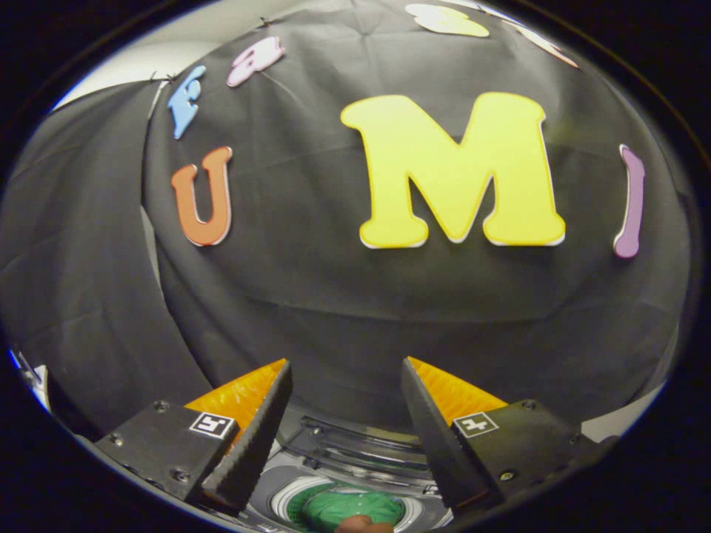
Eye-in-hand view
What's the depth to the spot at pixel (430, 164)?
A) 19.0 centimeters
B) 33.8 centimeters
B)
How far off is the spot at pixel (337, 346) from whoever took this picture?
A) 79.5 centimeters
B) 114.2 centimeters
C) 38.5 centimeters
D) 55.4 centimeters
D)
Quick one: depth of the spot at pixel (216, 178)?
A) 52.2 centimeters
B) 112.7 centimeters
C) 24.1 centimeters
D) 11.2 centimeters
A)
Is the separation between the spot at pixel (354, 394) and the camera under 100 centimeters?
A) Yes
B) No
A)
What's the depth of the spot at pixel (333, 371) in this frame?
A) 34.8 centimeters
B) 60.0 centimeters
B)
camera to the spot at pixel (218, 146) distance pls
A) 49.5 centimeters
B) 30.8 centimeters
A)
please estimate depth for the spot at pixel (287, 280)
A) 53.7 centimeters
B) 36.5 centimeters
A)
